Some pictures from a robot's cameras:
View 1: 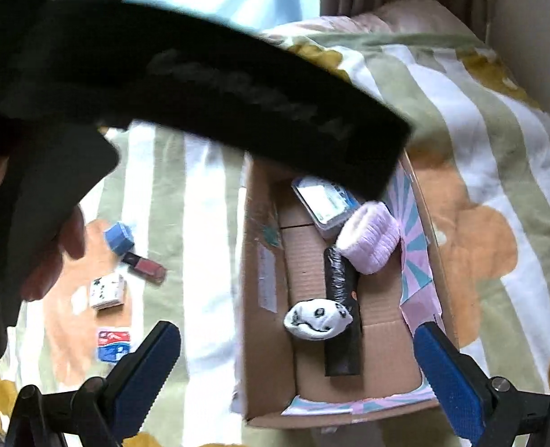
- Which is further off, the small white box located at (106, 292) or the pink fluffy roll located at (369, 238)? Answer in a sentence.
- Comparing how far the small white box located at (106, 292) and the pink fluffy roll located at (369, 238) are from the camera, the farther is the small white box.
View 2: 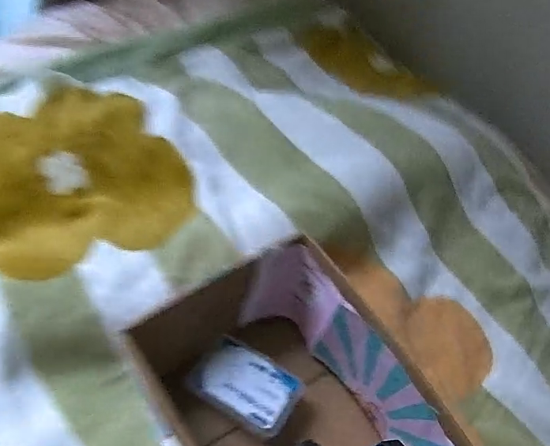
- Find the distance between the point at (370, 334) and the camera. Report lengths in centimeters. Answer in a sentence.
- The estimated depth of the point at (370, 334) from the camera is 35.0 cm.
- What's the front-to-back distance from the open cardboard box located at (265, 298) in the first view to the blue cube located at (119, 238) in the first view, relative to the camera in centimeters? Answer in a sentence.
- The additional distance from the camera to the blue cube located at (119, 238) in the first view, beyond the open cardboard box located at (265, 298) in the first view, is 13.2 cm.
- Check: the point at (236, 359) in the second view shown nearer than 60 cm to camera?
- Yes
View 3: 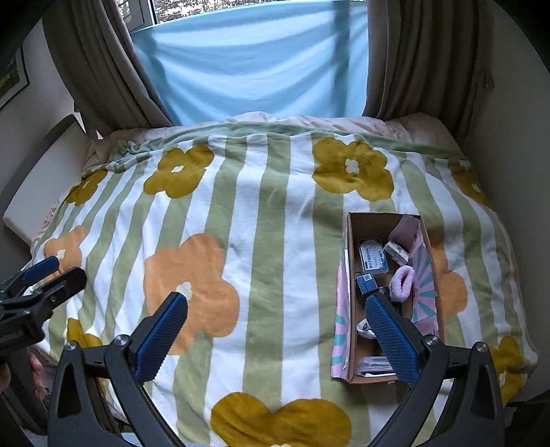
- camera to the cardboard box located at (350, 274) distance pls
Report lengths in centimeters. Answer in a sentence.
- The camera sees the cardboard box located at (350, 274) at a depth of 31.6 cm.
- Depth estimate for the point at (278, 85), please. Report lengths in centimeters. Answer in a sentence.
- The point at (278, 85) sits 81.0 cm from the camera.
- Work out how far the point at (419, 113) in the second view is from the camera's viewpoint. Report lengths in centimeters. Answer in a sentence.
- Looking through the camera, the point at (419, 113) in the second view is about 57.7 cm away.
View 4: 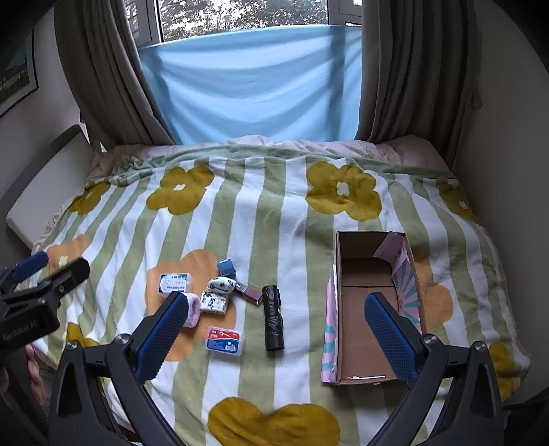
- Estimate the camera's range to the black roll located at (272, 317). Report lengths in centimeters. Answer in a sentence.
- Seen from the camera, the black roll located at (272, 317) lies at a depth of 37.8 cm.
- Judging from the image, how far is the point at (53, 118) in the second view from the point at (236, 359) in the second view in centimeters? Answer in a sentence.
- Taking depth into account, the point at (53, 118) in the second view and the point at (236, 359) in the second view are 31.2 cm apart.
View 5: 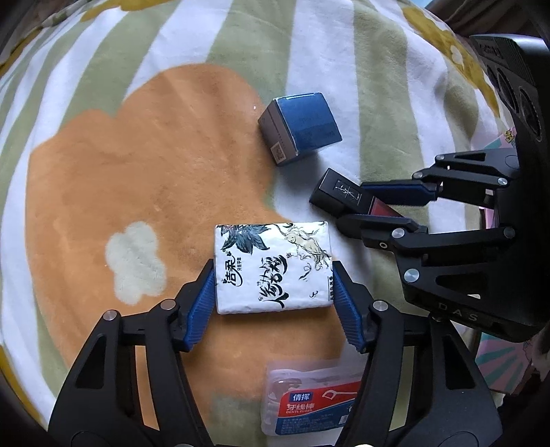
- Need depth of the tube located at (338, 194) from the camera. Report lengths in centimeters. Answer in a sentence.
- The camera is separated from the tube located at (338, 194) by 12.3 cm.
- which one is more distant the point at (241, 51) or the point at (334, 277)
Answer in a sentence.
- Comparing the point at (334, 277) and the point at (241, 51), the more distant object is the point at (241, 51).
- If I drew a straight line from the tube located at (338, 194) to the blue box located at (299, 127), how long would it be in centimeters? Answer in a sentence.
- A string stretched from the tube located at (338, 194) to the blue box located at (299, 127) would measure 4.6 cm.
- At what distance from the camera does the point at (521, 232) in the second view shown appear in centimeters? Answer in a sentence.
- The z-distance from the camera to the point at (521, 232) in the second view shown is 54.0 cm.
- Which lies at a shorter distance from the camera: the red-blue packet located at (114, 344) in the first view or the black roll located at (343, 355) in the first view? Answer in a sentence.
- Comparing the red-blue packet located at (114, 344) in the first view with the black roll located at (343, 355) in the first view, the nearer to the camera is the black roll.
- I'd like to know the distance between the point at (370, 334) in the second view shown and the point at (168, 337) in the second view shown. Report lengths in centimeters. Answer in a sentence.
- Going straight from the point at (370, 334) in the second view shown to the point at (168, 337) in the second view shown covers 15.1 cm.
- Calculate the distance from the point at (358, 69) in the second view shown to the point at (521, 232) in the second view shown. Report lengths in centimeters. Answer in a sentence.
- Measured in 3D, the distance from the point at (358, 69) in the second view shown to the point at (521, 232) in the second view shown is 32.8 cm.
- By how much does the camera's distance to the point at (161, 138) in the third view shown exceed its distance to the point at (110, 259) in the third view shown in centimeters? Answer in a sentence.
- The point at (161, 138) in the third view shown is farther from the camera than the point at (110, 259) in the third view shown by 27.9 cm.
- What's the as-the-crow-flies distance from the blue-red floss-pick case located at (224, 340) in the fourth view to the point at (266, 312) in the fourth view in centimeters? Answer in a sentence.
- Measured point to point, the blue-red floss-pick case located at (224, 340) in the fourth view and the point at (266, 312) in the fourth view are 9.8 cm apart.
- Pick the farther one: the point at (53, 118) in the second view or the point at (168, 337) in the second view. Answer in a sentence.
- Between the point at (53, 118) in the second view and the point at (168, 337) in the second view, the more distant from the lens is the point at (53, 118) in the second view.
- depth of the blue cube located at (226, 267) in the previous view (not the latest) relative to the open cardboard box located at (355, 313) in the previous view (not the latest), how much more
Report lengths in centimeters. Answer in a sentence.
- The blue cube located at (226, 267) in the previous view (not the latest) is more remote from the camera than the open cardboard box located at (355, 313) in the previous view (not the latest) by 7.4 cm.
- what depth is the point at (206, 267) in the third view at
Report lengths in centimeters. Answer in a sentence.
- The picture puts the point at (206, 267) in the third view at a depth of 44.2 cm.
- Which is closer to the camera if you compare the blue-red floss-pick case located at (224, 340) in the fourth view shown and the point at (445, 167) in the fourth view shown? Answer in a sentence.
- In the comparison between the blue-red floss-pick case located at (224, 340) in the fourth view shown and the point at (445, 167) in the fourth view shown, the closer to the camera is the blue-red floss-pick case located at (224, 340) in the fourth view shown.
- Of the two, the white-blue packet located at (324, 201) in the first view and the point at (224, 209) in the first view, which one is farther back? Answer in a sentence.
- Of the white-blue packet located at (324, 201) in the first view and the point at (224, 209) in the first view, the more distant from the viewpoint is the point at (224, 209) in the first view.
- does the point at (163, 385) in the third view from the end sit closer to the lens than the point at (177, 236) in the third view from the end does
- Yes
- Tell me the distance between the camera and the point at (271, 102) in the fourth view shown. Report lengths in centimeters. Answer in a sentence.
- The camera depth at the point at (271, 102) in the fourth view shown is 88.9 cm.
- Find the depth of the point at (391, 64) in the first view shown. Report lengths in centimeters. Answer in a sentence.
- From where the picture was taken, the point at (391, 64) in the first view shown is about 40.4 cm away.
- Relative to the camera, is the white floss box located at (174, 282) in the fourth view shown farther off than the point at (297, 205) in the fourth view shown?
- No
